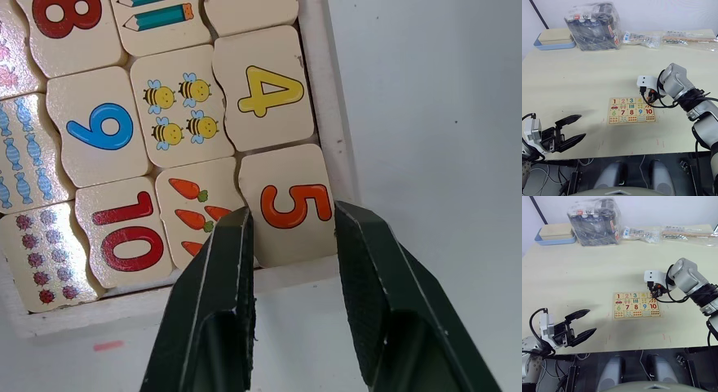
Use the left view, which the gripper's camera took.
- depth of the flat light-wood puzzle board near column 322, row 49: 10.0 cm
- depth of point column 225, row 33: 9.7 cm
- depth of point column 57, row 333: 11.8 cm
- depth of point column 288, row 200: 10.1 cm
- depth of point column 367, row 85: 10.3 cm
- depth of point column 405, row 147: 10.7 cm
- depth at point column 214, row 175: 10.4 cm
